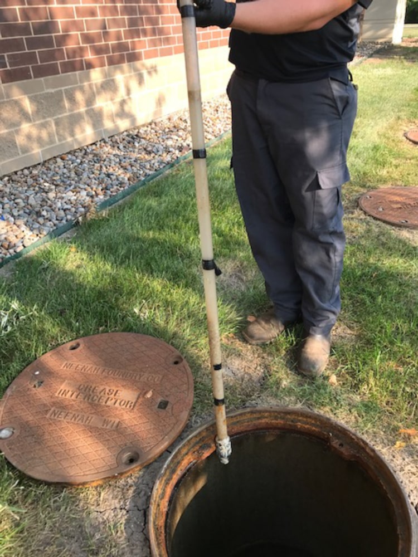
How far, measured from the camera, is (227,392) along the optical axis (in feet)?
6.82

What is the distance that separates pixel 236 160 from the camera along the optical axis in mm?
2152

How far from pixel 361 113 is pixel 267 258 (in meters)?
4.80

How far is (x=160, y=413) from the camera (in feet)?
6.36

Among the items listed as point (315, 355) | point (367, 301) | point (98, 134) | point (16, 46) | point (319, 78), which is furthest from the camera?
point (98, 134)

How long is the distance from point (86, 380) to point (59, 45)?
11.8 feet

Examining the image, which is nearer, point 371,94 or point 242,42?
point 242,42

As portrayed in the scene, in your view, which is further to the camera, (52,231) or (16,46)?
(16,46)

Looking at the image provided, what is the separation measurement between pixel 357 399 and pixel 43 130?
380 cm

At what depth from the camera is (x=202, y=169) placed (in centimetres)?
136

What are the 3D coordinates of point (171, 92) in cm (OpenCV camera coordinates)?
(-49, -244, 625)

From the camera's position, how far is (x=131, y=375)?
83.8 inches

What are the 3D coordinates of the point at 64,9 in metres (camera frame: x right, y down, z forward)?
(-1.33, -2.47, 4.38)

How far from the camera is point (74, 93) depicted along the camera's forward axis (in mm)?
4734

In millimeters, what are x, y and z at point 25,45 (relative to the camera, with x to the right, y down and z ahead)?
(-1580, -2007, 4113)

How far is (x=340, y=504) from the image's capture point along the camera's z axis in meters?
1.88

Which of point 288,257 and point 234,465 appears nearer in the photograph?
point 234,465

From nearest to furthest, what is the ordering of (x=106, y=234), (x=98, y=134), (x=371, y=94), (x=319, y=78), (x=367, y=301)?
(x=319, y=78), (x=367, y=301), (x=106, y=234), (x=98, y=134), (x=371, y=94)

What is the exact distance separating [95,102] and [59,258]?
104 inches

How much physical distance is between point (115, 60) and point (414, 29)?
20.2 meters

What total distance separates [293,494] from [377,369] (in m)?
0.65

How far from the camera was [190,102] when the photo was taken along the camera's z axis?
1.29 meters

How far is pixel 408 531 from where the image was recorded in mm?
1493
